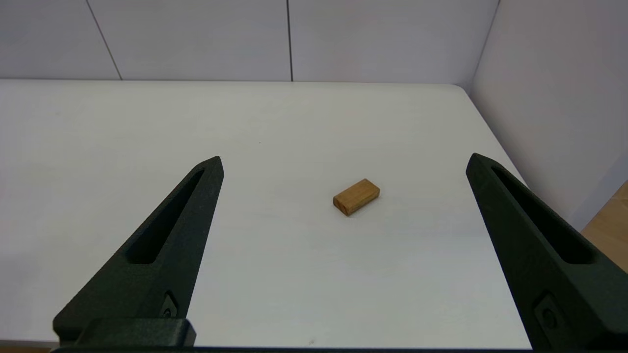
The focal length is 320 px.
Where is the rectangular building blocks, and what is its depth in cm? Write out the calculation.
Location: (355, 196)
Edges: (350, 187), (363, 207)
Span in pixels = √((363 − 350)² + (207 − 187)²) = 24 px
Actual span ≈ 3.4 cm
Distance from the camera = focal length × actual span / span in pixels = 320 × 3.4 / 24 = 45.3 cm
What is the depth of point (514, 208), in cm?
9.3
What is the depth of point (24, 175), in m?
0.500
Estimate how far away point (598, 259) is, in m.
0.077
